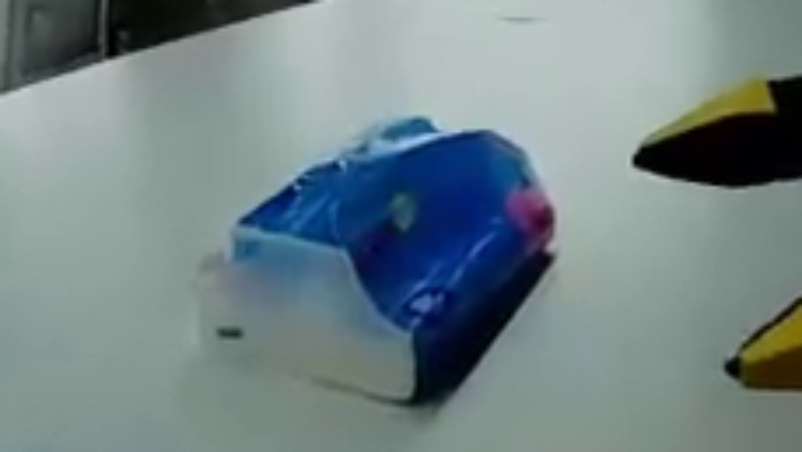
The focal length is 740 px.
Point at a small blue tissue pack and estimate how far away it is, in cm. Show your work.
Location: (379, 271)
Edges: (292, 185), (486, 347)
Apparent size = sqrt((486 - 292)^2 + (347 - 185)^2) = 253 px
True size: about 9.4 cm
Distance from the camera = focal length * true size / apparent size = 740 * 9.4 / 253 = 27.5 cm
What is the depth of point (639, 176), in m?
0.416
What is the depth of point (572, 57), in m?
0.754
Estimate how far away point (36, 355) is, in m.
0.294
